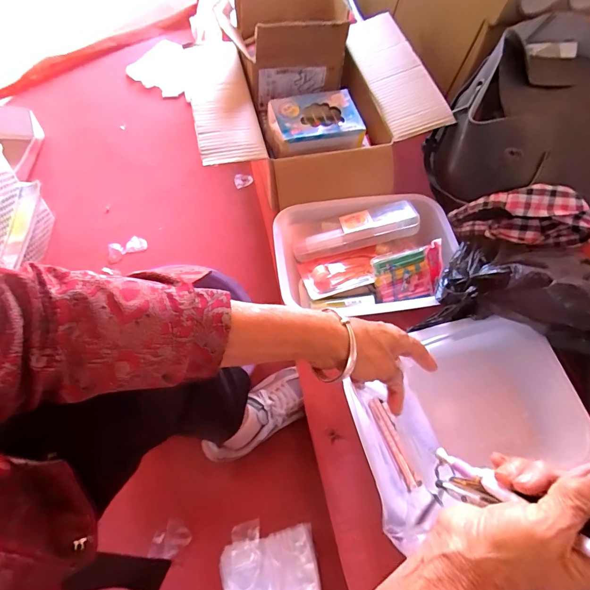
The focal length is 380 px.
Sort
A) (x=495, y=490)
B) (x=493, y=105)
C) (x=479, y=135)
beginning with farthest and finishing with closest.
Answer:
1. (x=493, y=105)
2. (x=479, y=135)
3. (x=495, y=490)

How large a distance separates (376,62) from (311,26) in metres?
0.167

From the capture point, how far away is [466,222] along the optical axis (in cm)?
63.3

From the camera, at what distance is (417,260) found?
1.927 ft

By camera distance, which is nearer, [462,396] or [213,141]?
[462,396]

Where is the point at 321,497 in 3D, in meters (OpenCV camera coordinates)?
(0.045, 0.352, 0.652)

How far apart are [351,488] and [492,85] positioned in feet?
2.114

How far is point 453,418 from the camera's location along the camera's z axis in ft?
1.857

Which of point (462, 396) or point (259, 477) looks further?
point (259, 477)

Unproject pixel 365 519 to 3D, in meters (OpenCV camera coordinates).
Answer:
(0.091, 0.292, 0.488)

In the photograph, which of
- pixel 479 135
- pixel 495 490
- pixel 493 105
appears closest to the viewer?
pixel 495 490

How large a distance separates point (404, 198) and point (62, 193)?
2.681 feet

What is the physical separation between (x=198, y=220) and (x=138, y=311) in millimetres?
797

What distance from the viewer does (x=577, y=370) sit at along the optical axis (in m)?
0.567

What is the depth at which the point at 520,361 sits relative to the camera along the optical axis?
530mm

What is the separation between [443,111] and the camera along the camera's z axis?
643mm

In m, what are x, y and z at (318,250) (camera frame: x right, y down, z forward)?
(0.039, -0.074, 0.632)

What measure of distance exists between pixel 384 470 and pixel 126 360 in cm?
29.9

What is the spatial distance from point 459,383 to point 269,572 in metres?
0.416

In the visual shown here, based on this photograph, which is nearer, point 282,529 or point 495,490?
point 495,490

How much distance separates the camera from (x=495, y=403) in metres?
0.543

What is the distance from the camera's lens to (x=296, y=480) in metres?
0.672

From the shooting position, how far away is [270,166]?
24.62 inches
